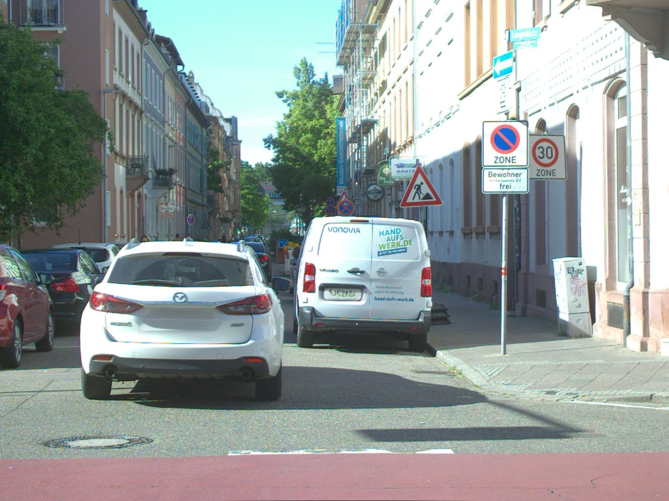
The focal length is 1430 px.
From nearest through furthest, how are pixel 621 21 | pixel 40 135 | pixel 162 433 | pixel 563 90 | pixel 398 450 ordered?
1. pixel 398 450
2. pixel 162 433
3. pixel 621 21
4. pixel 563 90
5. pixel 40 135

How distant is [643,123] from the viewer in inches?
706

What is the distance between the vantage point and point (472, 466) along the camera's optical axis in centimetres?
897

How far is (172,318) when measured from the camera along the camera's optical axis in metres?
12.1

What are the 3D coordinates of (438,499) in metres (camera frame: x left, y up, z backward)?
(-0.56, -1.34, -7.76)

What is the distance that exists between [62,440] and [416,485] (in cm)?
331

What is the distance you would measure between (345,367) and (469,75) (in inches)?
821

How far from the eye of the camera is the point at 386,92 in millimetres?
69973

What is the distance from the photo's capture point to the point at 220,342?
475 inches

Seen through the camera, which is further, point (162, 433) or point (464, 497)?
point (162, 433)

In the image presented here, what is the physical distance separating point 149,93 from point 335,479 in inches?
2478

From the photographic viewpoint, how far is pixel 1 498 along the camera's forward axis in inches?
313

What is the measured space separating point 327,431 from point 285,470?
212 centimetres

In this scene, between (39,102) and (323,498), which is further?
(39,102)

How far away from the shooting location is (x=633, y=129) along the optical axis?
19.9 m

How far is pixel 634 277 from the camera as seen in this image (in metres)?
20.0

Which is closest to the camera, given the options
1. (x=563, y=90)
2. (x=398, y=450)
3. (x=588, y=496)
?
(x=588, y=496)

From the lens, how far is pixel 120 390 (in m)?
13.3

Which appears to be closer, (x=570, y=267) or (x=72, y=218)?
(x=570, y=267)

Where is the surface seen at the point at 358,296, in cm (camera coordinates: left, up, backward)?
(-32, -63, -1968)

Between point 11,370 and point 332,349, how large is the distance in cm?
511

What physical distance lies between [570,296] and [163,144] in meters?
56.2

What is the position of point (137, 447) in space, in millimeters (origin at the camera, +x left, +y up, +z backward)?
(1396, -1389, -10158)
